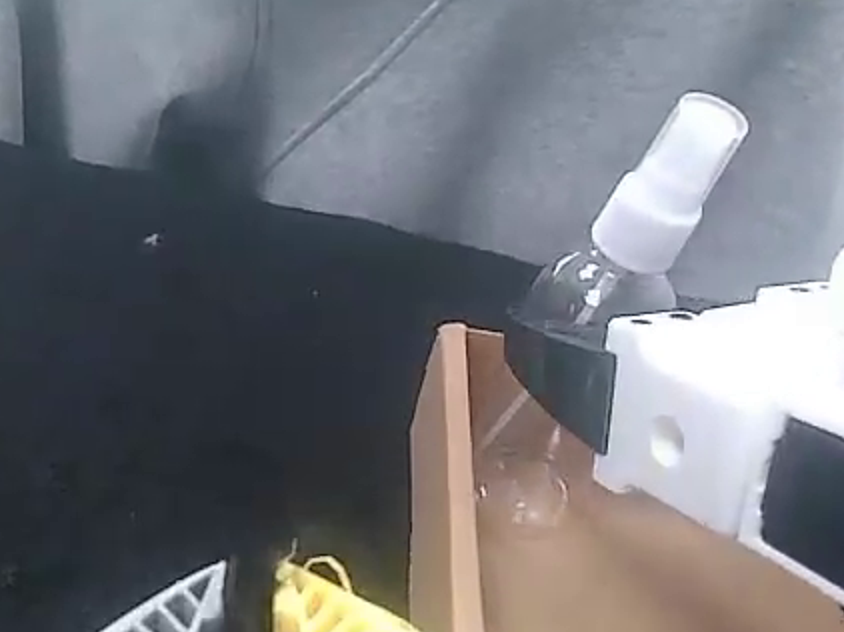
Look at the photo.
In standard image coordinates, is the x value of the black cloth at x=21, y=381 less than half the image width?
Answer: Yes.
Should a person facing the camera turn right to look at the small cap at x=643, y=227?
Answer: No.
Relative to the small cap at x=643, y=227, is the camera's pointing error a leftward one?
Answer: Yes.
